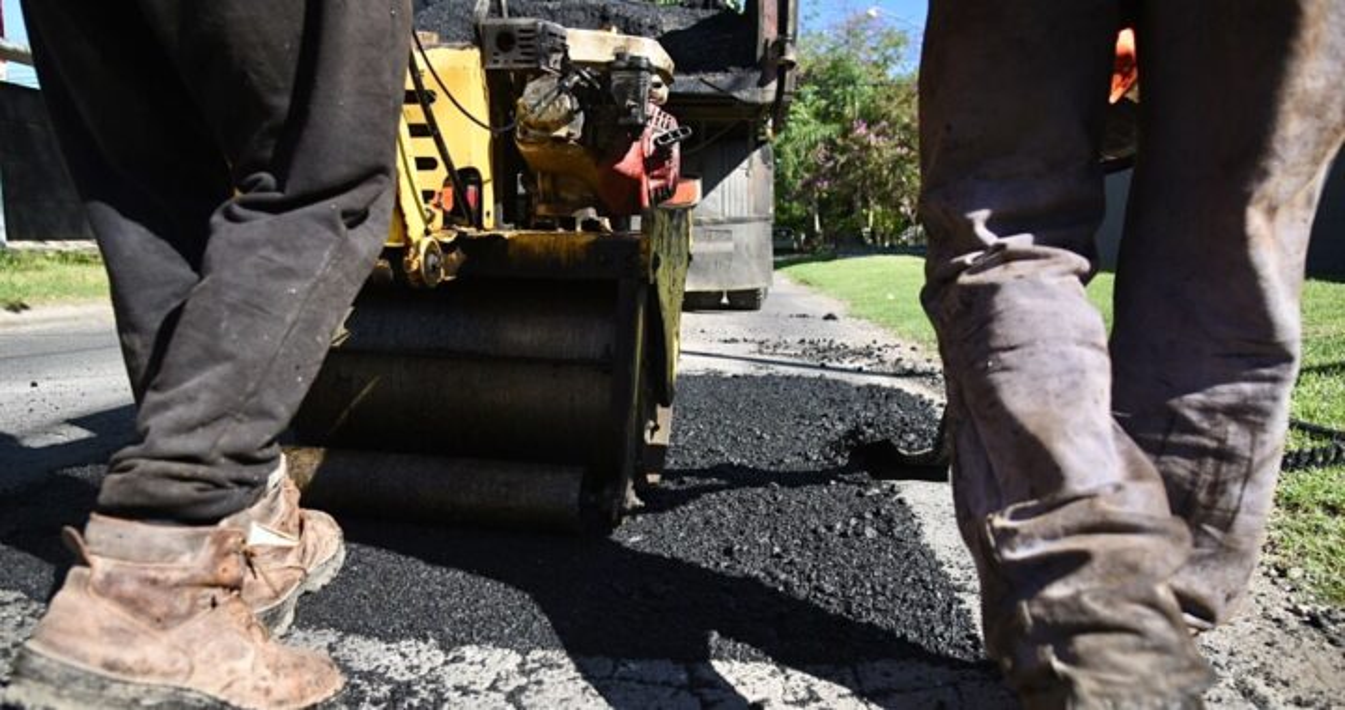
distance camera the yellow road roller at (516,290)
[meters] ~2.799 meters
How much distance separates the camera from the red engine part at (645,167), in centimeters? ~347.6 centimeters
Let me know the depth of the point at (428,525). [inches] ~106.2 inches
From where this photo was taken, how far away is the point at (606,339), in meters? ~2.708 meters
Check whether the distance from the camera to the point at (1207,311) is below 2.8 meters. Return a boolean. true
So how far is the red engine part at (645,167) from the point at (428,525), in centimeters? ~122.1 centimeters
